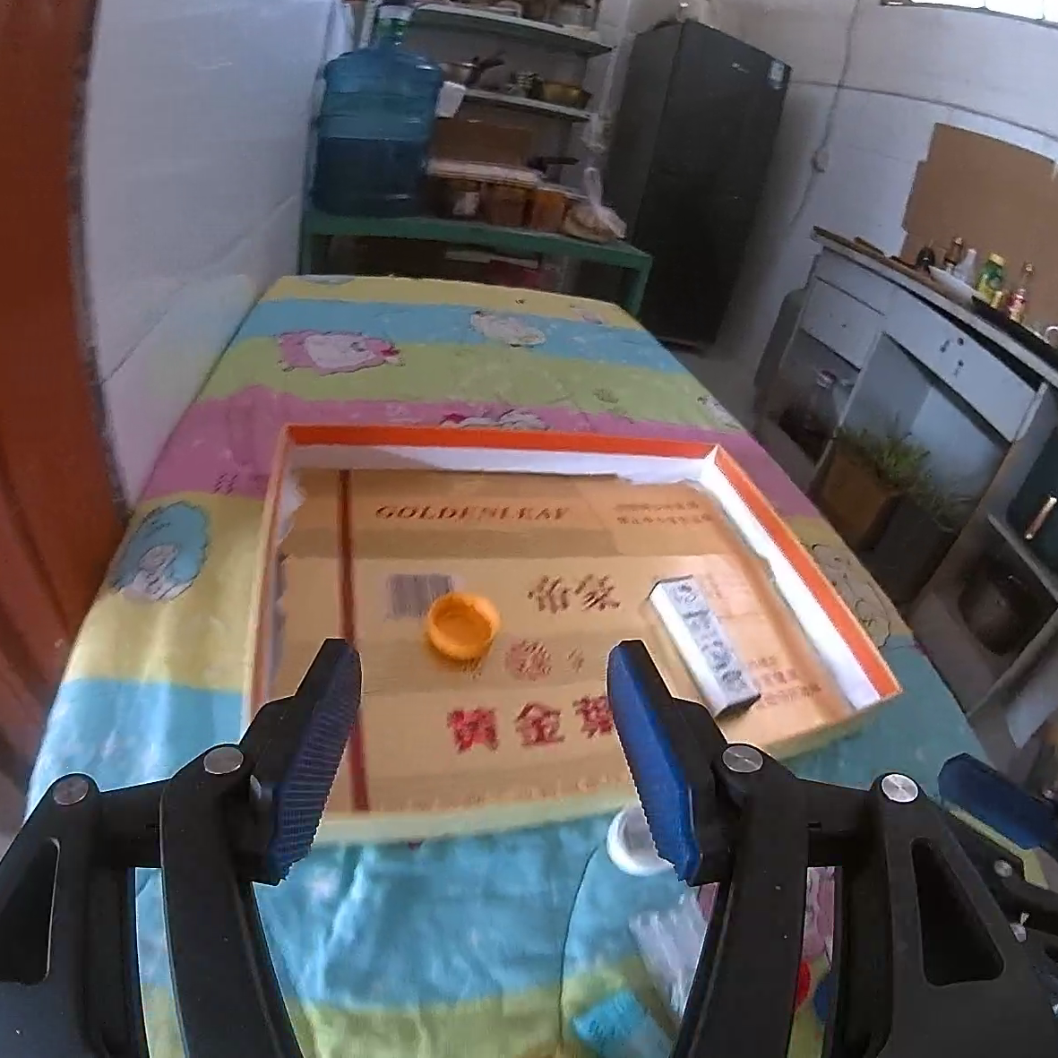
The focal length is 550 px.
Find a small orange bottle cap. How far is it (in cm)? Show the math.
Location: (460, 623)
Endpoints: (425, 626), (499, 626)
Size in pixels = 499 - 425 = 74 px
True size ~ 3.3 cm
Depth = focal length * true size / size in pixels = 550 * 3.3 / 74 = 24.5 cm
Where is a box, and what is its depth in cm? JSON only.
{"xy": [565, 529], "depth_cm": 32.4}
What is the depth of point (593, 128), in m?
1.858
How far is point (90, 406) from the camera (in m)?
0.226
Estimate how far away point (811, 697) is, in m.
0.251
